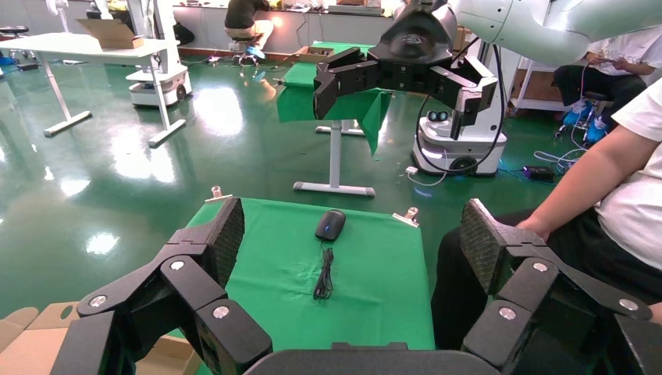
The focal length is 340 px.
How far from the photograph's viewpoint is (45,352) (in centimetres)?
54.5

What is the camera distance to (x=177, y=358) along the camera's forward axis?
55.7 centimetres

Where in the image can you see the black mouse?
[330,225]

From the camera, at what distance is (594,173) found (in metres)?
0.682

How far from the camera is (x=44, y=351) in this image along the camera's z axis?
54.7cm

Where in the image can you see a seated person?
(617, 194)

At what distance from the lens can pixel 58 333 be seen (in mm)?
573
